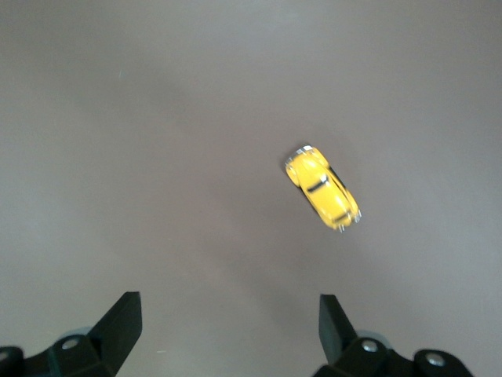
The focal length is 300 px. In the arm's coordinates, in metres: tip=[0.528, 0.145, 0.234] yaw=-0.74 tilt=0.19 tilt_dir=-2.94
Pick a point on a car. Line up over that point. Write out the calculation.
Car: pixel (321, 187)
Where the gripper would land: (263, 187)
Offset right in the image ≈ 0.069 m
Offset up in the image ≈ 0.010 m
Image right, in the arm's axes = (cos(yaw), sin(yaw)) = (cos(-0.74), sin(-0.74)) = (0.738, -0.674)
Image up, in the arm's axes = (-sin(yaw), cos(yaw)) = (0.674, 0.738)
Move = offset right * image right + offset up * image up = 0.069 * (0.738, -0.674) + 0.010 * (0.674, 0.738) = (0.058, -0.039) m
New position = tip + move = (0.528, 0.145) + (0.058, -0.039) = (0.586, 0.106) m
Distance to move = sqrt(0.058^2 + (-0.039)^2) = 0.070 m
Lined up to begin with (within 0.02 m)? 0.070 >= 0.02, so no
